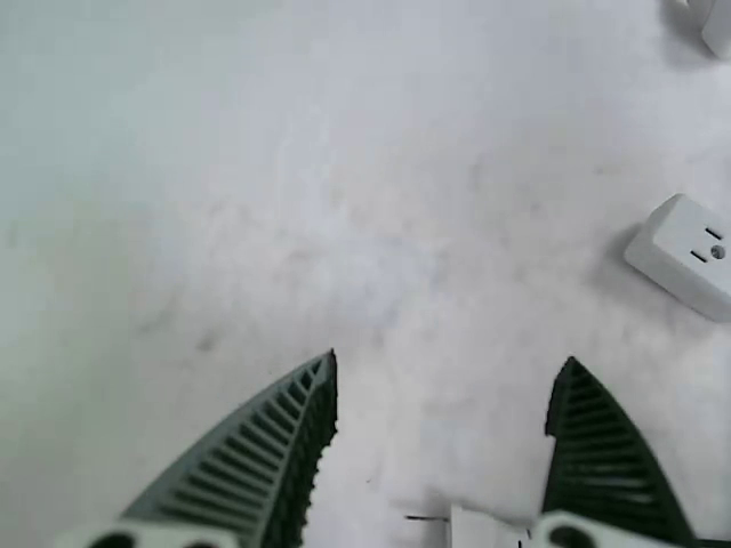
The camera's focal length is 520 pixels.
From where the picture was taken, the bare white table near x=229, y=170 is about 21.6cm away.
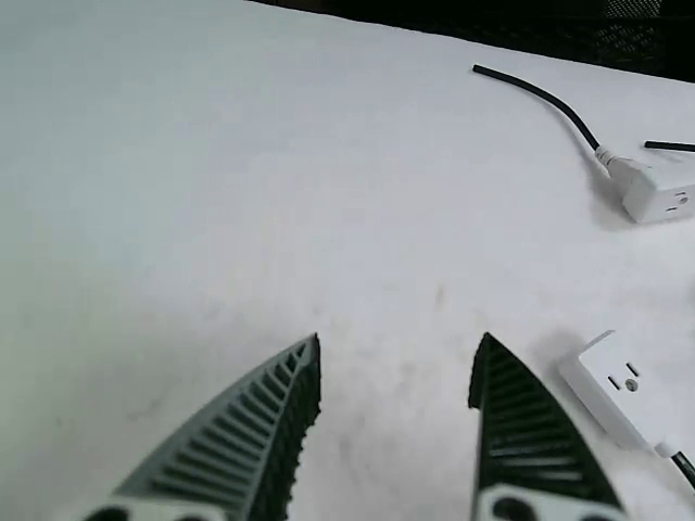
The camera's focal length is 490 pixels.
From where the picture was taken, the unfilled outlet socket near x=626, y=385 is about 20.8cm away.
